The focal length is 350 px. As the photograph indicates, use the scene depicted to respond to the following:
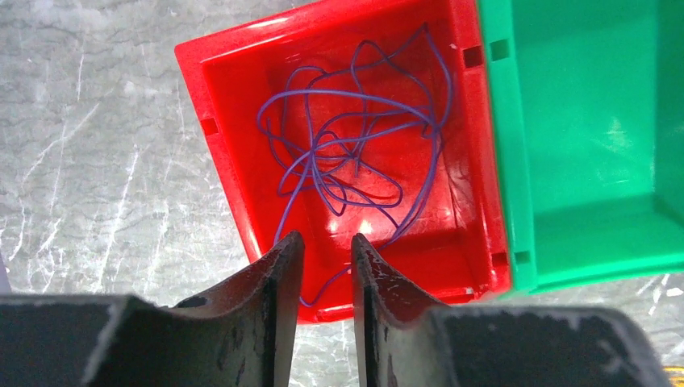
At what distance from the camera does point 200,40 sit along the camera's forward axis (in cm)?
14.0

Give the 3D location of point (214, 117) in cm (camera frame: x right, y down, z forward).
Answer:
(-5.4, -3.4, 15.0)

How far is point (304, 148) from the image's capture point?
0.229 metres

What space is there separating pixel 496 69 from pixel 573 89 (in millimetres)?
103

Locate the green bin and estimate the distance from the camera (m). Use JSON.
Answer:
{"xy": [581, 121], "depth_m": 0.206}

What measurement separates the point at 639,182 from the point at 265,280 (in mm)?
240

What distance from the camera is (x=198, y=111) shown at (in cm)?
14.9

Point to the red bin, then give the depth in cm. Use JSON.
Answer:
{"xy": [218, 146], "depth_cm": 15.4}

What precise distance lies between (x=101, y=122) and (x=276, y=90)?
12.9 cm

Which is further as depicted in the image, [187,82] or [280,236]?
[280,236]

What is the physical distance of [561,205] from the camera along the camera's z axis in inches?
8.80

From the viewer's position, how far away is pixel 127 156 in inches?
9.68

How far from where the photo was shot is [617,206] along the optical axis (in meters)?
0.219

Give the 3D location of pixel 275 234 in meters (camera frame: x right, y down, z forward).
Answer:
(-0.034, 0.020, 0.183)

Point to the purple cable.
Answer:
[355, 153]

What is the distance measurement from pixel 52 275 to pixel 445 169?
0.326 metres

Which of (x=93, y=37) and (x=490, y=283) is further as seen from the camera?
(x=93, y=37)

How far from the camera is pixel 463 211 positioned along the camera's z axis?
20.1 centimetres

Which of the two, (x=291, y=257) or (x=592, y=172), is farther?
(x=592, y=172)

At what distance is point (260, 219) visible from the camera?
168 millimetres
